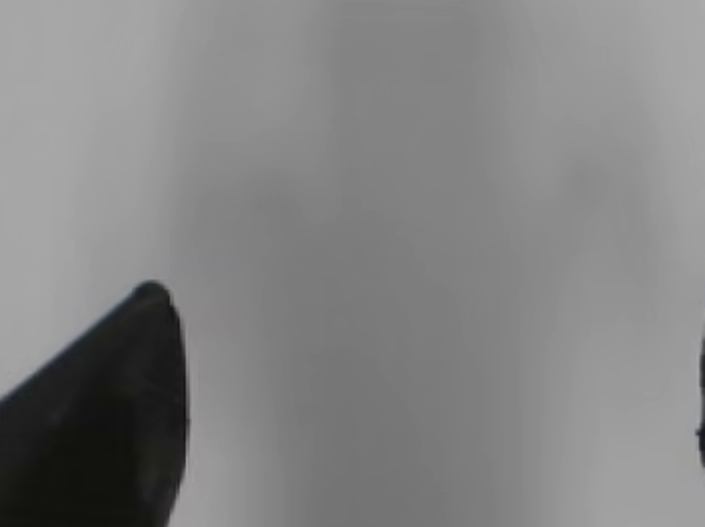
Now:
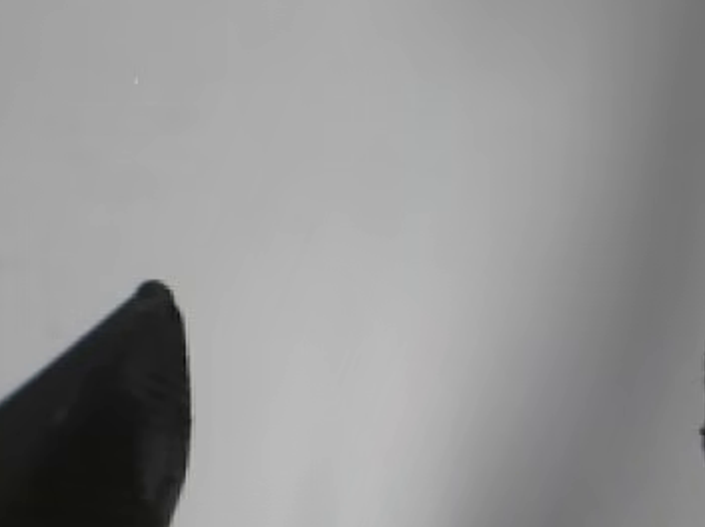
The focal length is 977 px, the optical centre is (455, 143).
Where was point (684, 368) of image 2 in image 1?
out of view
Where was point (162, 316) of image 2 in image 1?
on the gripper
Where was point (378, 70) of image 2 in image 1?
out of view
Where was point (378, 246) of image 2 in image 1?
out of view
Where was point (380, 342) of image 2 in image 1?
out of view
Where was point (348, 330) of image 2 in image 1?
out of view
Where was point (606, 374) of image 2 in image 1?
out of view
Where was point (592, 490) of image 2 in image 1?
out of view
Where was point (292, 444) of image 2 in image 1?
out of view
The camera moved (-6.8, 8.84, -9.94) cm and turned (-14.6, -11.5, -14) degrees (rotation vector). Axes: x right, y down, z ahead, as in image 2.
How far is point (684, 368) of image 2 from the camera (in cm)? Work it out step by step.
Same point in image 1: out of view, so can't triangulate
Depth ≈ 34.9 cm
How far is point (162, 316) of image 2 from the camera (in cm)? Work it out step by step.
Same point in image 1: it moves with the camera, so can't triangulate
Depth ≈ 11.0 cm
